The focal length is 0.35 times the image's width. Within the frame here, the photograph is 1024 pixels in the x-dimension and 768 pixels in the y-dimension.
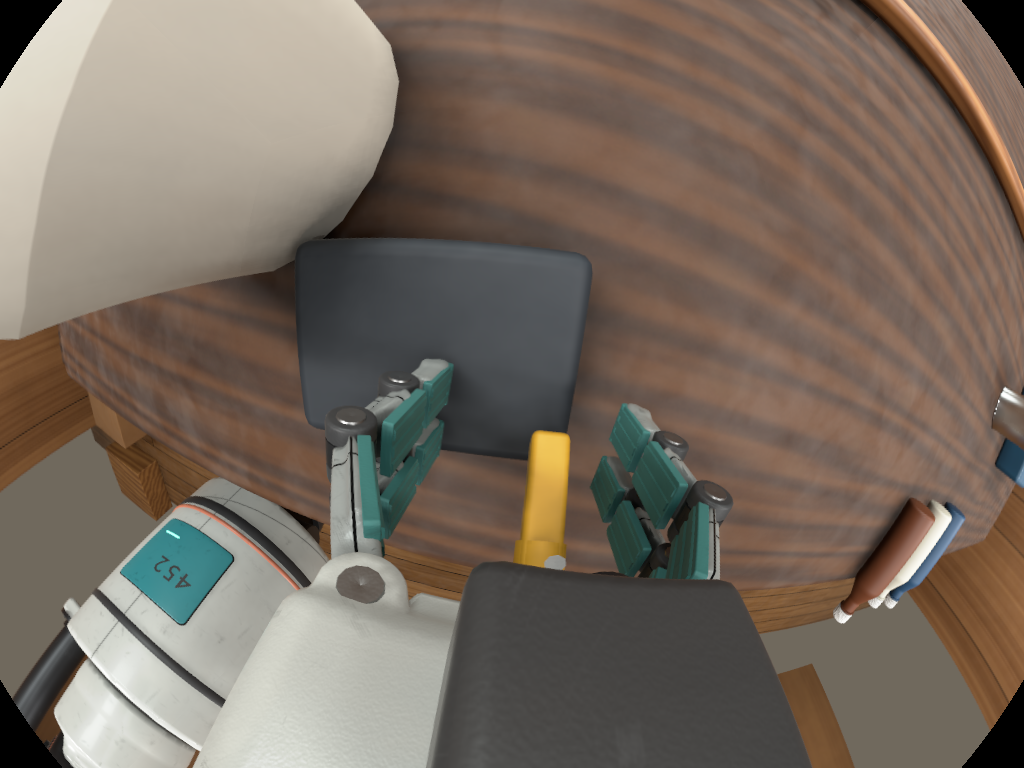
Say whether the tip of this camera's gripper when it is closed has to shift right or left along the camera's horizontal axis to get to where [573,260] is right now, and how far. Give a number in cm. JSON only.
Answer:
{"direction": "right", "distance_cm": 1.8}

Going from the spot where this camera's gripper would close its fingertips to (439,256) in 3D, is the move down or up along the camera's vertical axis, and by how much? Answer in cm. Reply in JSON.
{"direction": "up", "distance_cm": 7.8}

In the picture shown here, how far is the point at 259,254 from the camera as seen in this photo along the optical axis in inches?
4.90

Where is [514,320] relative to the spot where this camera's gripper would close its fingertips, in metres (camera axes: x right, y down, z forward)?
(-0.005, -0.052, -0.004)

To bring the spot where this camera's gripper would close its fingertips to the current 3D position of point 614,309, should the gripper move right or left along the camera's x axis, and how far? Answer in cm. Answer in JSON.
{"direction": "right", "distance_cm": 4.9}

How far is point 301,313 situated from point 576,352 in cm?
12.9

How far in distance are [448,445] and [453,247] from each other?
0.090 metres

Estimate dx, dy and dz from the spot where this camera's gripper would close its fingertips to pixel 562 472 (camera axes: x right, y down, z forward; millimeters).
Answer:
(13, 8, -13)

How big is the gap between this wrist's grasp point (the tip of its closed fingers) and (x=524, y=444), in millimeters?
16

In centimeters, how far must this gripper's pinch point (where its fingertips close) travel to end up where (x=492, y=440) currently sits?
2.2

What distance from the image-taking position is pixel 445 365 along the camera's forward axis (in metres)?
0.145

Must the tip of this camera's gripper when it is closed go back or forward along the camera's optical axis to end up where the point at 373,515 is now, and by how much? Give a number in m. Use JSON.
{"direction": "back", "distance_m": 0.086}

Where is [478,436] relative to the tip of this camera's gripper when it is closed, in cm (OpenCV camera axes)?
(-2.2, -0.2, 1.6)

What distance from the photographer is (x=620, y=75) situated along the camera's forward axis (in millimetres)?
136

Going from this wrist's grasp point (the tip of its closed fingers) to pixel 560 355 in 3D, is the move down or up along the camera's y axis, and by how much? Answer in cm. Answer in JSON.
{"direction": "up", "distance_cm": 3.8}

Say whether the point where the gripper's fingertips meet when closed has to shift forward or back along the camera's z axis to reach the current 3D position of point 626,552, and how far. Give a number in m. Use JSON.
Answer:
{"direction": "back", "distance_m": 0.032}

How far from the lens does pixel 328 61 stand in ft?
0.248

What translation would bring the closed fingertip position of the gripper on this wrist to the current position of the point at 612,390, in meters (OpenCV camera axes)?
(0.051, -0.022, 0.052)

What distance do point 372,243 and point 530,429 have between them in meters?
0.109

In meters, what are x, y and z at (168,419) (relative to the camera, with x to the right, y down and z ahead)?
(-0.343, 0.035, 0.237)
